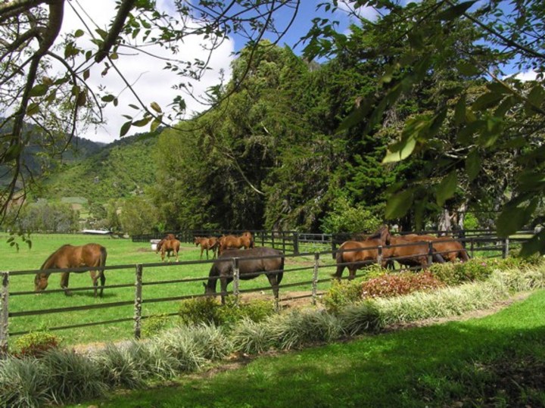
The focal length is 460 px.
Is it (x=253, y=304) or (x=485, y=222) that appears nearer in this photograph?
(x=253, y=304)

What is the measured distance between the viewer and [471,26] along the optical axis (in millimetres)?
4633

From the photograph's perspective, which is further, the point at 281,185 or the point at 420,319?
the point at 281,185

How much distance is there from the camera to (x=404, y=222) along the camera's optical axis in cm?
2653

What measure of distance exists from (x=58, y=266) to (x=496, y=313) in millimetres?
12291

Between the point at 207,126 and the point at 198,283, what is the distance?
1175 centimetres

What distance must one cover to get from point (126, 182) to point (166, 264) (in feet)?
246

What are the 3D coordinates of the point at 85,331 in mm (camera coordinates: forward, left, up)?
(8906, 3635, -2492)

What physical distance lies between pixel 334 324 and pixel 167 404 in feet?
12.0

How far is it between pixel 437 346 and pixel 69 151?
222 inches

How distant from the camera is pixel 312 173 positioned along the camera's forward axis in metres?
29.9

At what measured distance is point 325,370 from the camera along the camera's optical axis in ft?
19.8

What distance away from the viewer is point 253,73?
36.7m

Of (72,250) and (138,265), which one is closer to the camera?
(138,265)

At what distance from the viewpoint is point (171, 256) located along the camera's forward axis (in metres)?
26.0

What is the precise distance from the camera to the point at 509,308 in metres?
9.25

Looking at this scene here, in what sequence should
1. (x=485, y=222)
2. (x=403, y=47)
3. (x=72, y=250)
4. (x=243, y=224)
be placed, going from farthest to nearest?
(x=243, y=224) → (x=485, y=222) → (x=72, y=250) → (x=403, y=47)

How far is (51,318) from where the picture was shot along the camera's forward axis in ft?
34.0

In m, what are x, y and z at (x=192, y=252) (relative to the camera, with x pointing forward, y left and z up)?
(28.86, 5.04, -3.06)

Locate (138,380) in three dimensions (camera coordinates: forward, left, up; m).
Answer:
(5.95, 1.75, -2.30)

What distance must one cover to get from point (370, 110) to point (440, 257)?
41.2 ft

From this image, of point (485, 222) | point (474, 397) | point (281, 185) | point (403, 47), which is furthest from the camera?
point (281, 185)

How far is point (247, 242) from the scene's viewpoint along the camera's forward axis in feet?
70.7
